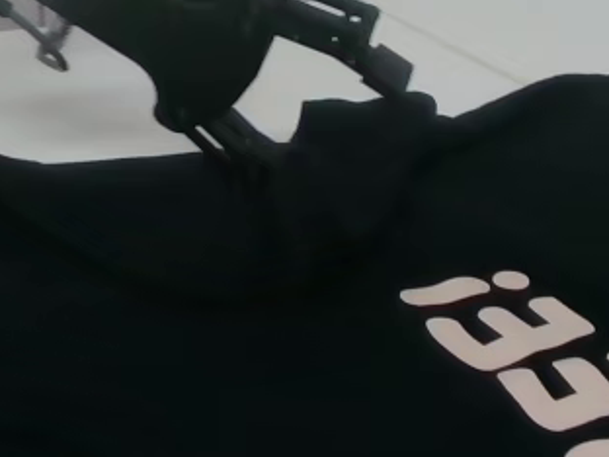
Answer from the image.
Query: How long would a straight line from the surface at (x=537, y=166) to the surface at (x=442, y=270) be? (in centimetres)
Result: 12.1 cm.
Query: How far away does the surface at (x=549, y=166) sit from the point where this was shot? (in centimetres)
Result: 57.3 cm.
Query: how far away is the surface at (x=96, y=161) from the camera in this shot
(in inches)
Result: 21.5 in.
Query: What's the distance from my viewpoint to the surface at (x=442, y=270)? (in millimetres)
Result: 477 mm.
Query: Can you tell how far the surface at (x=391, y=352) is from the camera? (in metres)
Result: 0.421 m.
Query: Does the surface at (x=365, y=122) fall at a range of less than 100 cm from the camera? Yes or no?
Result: Yes.
